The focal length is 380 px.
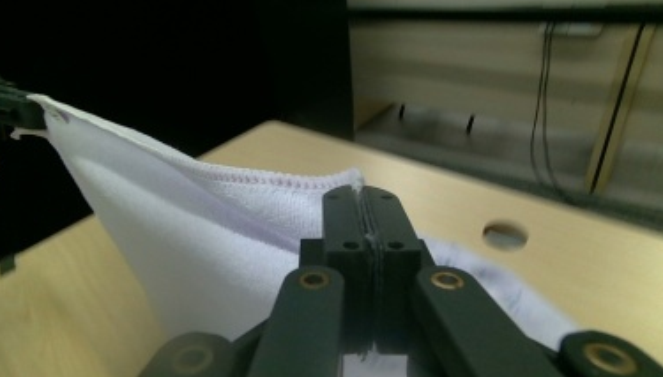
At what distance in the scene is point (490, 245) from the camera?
0.448 metres

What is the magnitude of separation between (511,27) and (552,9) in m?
0.168

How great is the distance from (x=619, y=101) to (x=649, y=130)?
0.441ft

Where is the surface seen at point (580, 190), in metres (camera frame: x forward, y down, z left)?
(1.519, 0.008, -0.976)

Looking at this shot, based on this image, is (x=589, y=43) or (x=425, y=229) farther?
(x=589, y=43)

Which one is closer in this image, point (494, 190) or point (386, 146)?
point (494, 190)

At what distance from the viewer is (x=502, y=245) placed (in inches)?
17.54

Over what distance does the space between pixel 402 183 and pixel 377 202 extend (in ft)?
1.577

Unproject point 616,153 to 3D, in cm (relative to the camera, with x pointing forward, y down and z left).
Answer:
(138.4, -12.5, -101.2)

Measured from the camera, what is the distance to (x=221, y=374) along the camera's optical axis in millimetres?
52

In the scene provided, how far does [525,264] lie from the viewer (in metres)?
0.416

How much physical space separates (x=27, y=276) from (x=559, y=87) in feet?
5.204

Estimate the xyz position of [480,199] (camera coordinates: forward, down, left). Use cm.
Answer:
(51.8, 1.5, -19.8)

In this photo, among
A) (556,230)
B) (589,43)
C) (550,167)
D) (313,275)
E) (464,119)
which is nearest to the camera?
(313,275)

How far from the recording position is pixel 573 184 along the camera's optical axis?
155.3 centimetres

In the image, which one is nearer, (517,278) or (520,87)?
(517,278)

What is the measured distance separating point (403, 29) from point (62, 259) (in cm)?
155.1

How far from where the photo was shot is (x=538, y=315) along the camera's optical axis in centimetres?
34.8

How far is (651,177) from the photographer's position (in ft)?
4.952

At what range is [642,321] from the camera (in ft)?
1.135

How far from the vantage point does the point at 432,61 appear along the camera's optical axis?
1.667 m

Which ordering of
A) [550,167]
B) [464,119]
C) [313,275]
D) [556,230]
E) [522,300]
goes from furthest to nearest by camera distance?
1. [464,119]
2. [550,167]
3. [556,230]
4. [522,300]
5. [313,275]

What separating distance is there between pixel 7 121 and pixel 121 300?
0.837 feet
